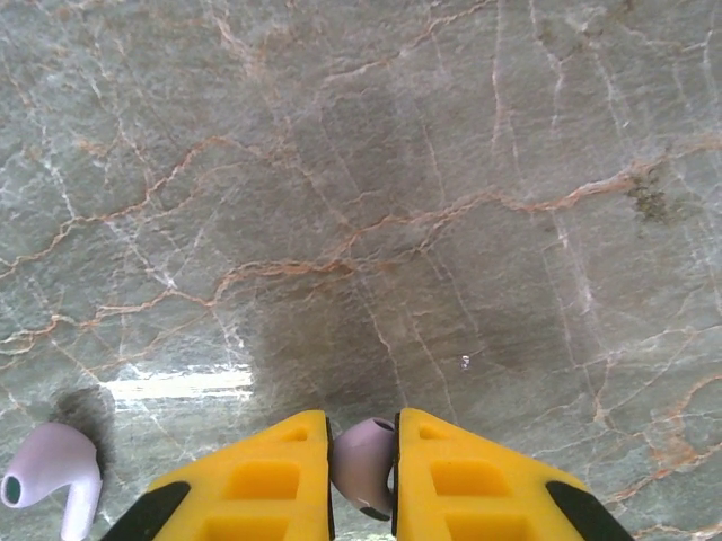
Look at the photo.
<question>How far is it from the lilac earbud at column 363, row 467 over to the point at column 446, row 491?</question>
<answer>0.9 inches.</answer>
<question>How far is it from the point at column 388, row 310 over to the point at column 147, row 513?</question>
<answer>2.2 inches.</answer>
<question>How far is it from the point at column 287, row 496 over to the point at column 207, row 390?</question>
<answer>1.5 inches.</answer>
